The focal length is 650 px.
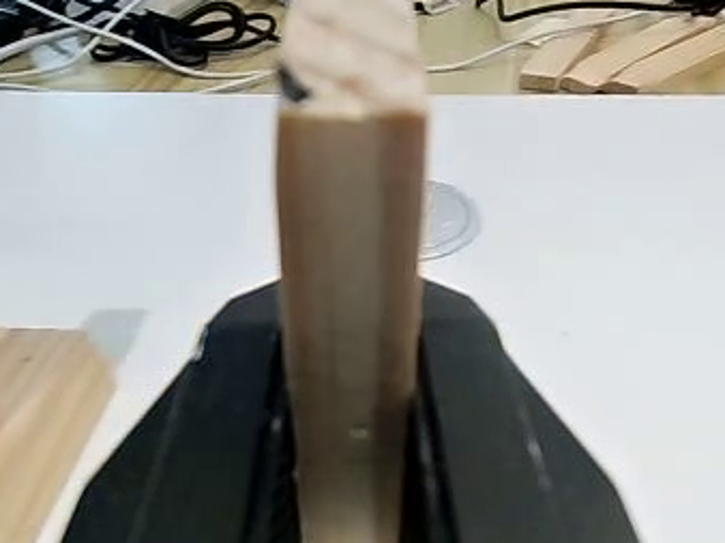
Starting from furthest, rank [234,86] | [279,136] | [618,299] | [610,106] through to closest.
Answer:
[234,86], [610,106], [618,299], [279,136]

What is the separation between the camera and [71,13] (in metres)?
0.520

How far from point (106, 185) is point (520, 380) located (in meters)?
0.291

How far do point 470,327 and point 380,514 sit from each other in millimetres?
24

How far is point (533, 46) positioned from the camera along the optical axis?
43.6 centimetres

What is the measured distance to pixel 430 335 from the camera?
2.92 inches

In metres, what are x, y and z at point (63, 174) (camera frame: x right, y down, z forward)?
(-0.153, -0.049, 0.328)

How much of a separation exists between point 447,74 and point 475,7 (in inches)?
5.28

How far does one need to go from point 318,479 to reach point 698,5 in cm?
47.1

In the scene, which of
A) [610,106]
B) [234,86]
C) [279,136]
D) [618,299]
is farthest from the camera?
[234,86]

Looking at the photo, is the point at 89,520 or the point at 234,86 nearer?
the point at 89,520

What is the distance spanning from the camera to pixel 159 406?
2.60 inches

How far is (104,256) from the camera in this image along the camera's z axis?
26.9cm

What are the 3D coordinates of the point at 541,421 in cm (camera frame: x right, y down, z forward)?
(1.7, 1.5, 6.5)

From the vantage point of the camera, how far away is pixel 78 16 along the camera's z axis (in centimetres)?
51.8

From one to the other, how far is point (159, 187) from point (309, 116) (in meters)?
0.275

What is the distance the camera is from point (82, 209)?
30.0 centimetres

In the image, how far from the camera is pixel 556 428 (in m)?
0.064

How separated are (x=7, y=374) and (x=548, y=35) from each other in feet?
1.283

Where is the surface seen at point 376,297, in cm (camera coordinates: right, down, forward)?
(0.1, 0.2, 6.2)

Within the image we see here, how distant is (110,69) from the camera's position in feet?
1.538

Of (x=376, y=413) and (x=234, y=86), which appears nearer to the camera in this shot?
(x=376, y=413)

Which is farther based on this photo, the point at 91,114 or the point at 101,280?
the point at 91,114
